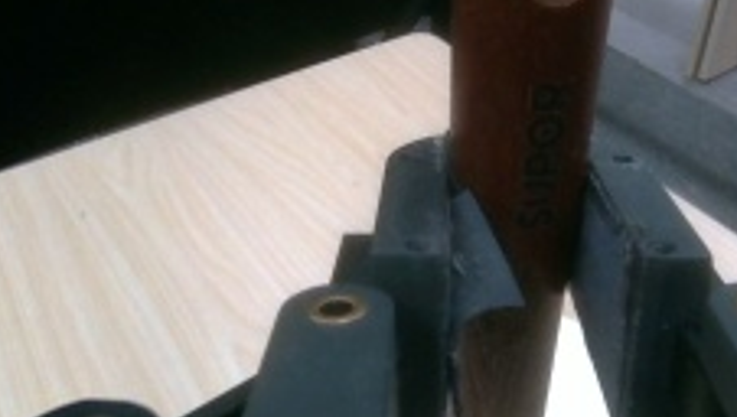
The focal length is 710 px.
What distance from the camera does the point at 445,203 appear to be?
0.277 feet

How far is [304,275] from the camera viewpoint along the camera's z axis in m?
0.520

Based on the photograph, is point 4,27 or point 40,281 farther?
point 4,27

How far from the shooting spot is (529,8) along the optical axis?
2.94 inches

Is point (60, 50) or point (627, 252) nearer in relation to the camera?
point (627, 252)

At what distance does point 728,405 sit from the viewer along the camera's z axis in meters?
0.063

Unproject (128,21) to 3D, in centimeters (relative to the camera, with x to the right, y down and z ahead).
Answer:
(-40.2, -31.9, 122.2)

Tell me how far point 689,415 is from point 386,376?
0.118ft

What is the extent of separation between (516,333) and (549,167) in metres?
0.028

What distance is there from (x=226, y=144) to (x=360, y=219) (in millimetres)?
157

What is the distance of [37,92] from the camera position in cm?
119.6

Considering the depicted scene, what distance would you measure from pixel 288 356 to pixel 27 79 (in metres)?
1.250

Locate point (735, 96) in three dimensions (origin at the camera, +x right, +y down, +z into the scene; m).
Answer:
(0.930, -0.282, 1.691)

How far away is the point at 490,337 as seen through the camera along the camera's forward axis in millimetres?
103

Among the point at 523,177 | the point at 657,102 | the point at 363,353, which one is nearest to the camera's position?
the point at 363,353

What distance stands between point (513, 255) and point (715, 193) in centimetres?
152.7

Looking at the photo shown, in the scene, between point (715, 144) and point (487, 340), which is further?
point (715, 144)

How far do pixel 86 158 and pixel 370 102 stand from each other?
9.99 inches

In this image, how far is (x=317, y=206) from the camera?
574mm

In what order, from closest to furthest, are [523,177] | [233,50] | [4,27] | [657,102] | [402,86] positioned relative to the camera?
[523,177]
[402,86]
[4,27]
[233,50]
[657,102]

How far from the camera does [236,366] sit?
1.536ft

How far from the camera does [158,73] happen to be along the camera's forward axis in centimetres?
131.4

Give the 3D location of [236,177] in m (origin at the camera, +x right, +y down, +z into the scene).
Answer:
(-0.108, -0.027, 0.607)
